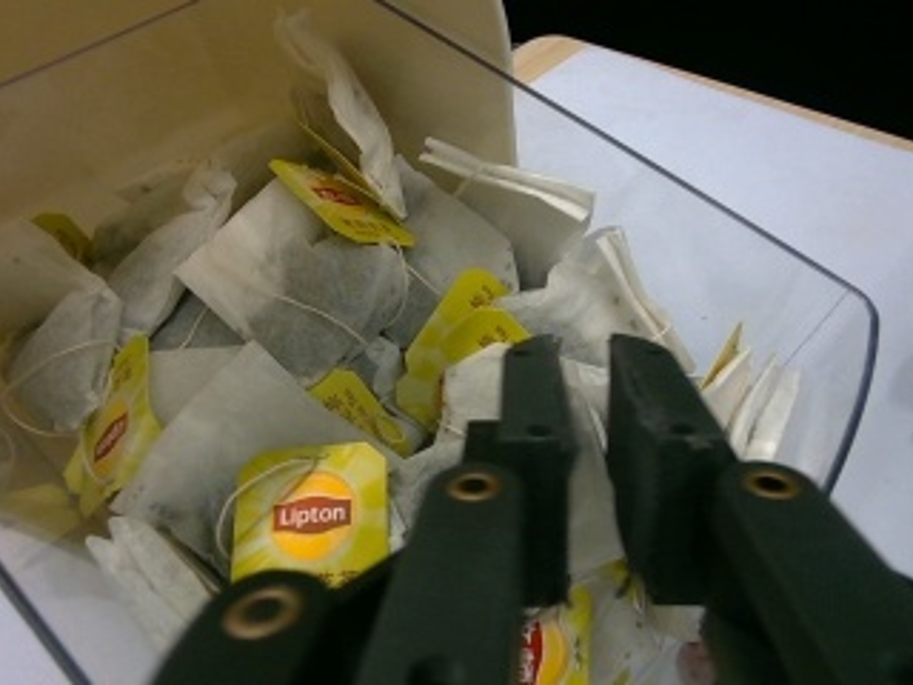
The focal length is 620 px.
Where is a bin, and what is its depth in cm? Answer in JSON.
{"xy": [52, 141], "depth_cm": 14.1}
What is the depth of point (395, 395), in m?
0.14
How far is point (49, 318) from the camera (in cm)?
13.0
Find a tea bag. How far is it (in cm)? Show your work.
Location: (301, 286)
Edge pixels: (237, 214), (366, 343)
Span in pixels = √((366 - 237)² + (343 - 214)²) = 182 px
Real span ≈ 4.3 cm
Distance = focal length × real span / span in pixels = 620 × 4.3 / 182 = 14.6 cm
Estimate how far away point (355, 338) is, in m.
0.14
